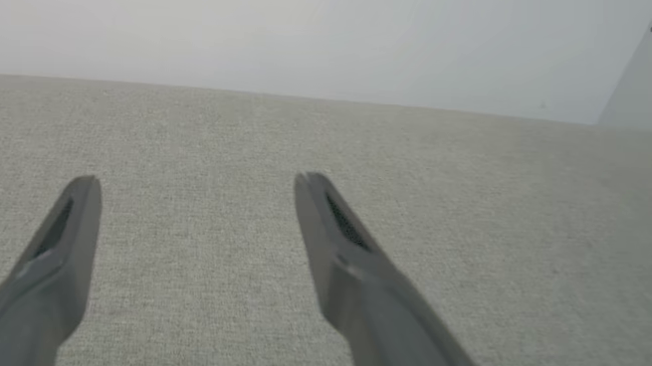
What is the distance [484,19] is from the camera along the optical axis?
2.400 ft

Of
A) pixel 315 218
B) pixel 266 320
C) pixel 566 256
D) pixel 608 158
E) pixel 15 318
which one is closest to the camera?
pixel 15 318

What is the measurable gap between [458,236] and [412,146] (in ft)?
0.379

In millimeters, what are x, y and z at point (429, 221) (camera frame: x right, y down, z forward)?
(67, 24, 363)

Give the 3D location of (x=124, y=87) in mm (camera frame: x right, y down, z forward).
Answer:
(-199, -95, 454)

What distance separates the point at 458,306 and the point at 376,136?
0.187 metres

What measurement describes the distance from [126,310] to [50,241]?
0.183 meters

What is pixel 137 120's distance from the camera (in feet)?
1.306

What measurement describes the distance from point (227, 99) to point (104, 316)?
27.6 centimetres

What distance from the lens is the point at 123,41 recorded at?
60.5 cm

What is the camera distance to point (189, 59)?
647mm

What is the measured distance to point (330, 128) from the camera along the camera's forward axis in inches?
17.74

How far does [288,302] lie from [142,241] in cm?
9.1

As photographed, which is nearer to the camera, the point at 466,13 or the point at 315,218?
the point at 315,218

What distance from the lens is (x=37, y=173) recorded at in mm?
310

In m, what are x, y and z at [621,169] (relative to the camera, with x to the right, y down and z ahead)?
(0.256, -0.015, 0.499)

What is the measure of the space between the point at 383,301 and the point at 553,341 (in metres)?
0.263

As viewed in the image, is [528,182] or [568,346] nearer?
[568,346]

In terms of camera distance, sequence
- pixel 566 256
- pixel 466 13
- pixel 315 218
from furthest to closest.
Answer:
1. pixel 466 13
2. pixel 566 256
3. pixel 315 218

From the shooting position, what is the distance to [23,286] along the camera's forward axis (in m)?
0.067

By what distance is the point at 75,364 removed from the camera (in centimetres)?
21.5

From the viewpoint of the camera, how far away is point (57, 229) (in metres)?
0.080

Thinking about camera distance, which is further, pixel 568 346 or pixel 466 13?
pixel 466 13
